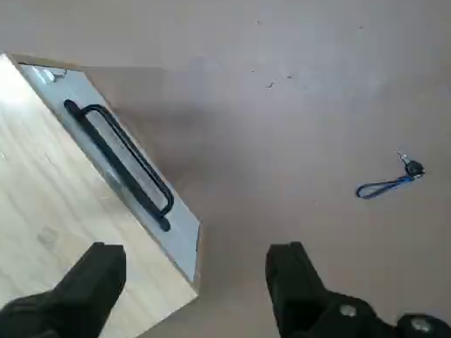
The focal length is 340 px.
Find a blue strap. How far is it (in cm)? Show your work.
Pixel: (387, 185)
Edge pixels: (355, 194), (413, 180)
Span in pixels = sqrt((413 - 355)^2 + (194 - 180)^2) = 60 px
Actual span ≈ 10.4 cm
Depth = focal length * actual span / span in pixels = 340 * 10.4 / 60 = 58.9 cm
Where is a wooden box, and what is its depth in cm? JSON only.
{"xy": [43, 175], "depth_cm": 37.2}
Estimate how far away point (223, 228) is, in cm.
60.5
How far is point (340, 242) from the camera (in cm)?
60.9
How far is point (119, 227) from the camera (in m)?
0.382
